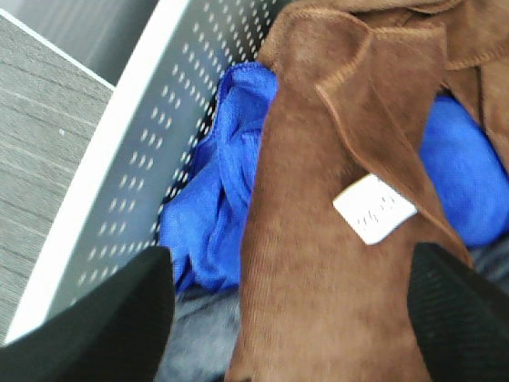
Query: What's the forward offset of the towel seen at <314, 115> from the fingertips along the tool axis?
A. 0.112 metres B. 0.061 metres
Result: A
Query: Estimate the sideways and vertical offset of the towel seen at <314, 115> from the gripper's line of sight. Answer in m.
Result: 0.014 metres right, 0.014 metres up.
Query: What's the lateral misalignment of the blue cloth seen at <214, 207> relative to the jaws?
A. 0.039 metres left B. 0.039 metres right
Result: A
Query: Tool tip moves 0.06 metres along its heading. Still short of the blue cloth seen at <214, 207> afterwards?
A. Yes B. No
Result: A
